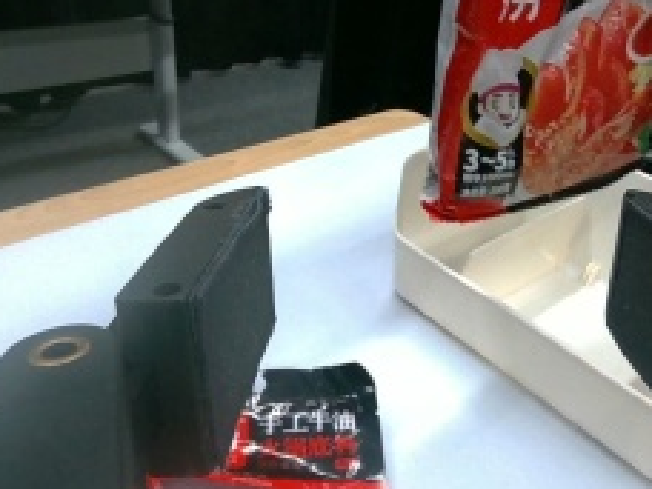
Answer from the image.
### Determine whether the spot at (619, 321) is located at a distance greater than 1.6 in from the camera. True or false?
True

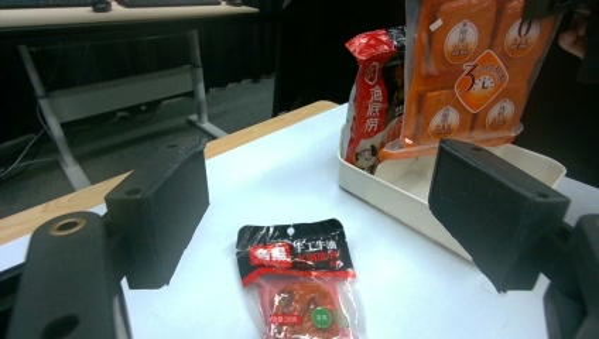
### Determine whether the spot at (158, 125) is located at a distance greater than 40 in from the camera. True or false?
True

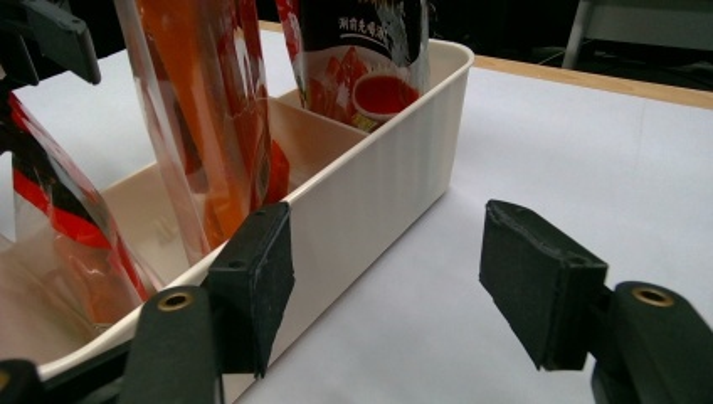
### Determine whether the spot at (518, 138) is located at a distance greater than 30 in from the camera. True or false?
False

